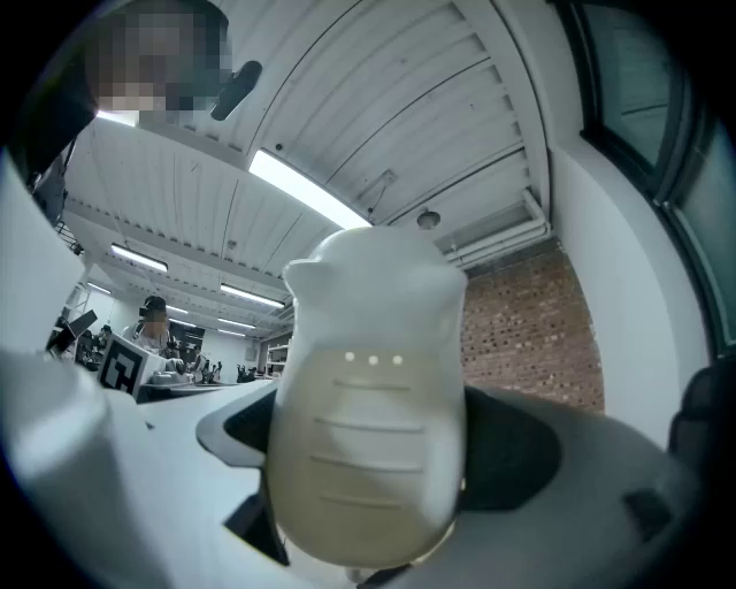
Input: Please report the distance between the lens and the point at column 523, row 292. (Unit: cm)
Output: About 149.1 centimetres
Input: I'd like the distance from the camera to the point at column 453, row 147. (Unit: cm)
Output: About 103.7 centimetres
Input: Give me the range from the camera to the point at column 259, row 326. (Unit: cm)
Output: About 467.3 centimetres
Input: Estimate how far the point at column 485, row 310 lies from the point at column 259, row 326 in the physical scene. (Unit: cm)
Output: About 551.6 centimetres
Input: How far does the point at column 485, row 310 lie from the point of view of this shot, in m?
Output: About 1.747 metres
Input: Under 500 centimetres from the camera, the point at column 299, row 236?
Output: Yes
